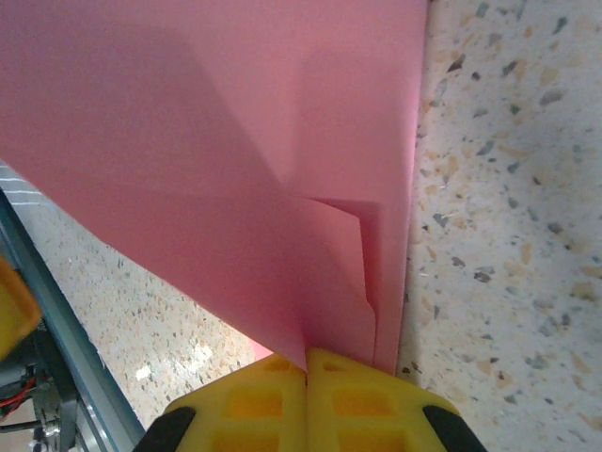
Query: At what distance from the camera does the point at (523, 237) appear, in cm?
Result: 6.1 cm or so.
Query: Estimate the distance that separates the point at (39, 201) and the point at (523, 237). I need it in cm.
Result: The distance is about 34.7 cm.
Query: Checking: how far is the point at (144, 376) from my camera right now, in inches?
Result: That's 6.8 in.
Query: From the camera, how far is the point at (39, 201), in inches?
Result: About 11.7 in from the camera.
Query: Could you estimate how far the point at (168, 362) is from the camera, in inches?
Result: Around 6.1 in.
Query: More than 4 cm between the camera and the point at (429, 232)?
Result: Yes.
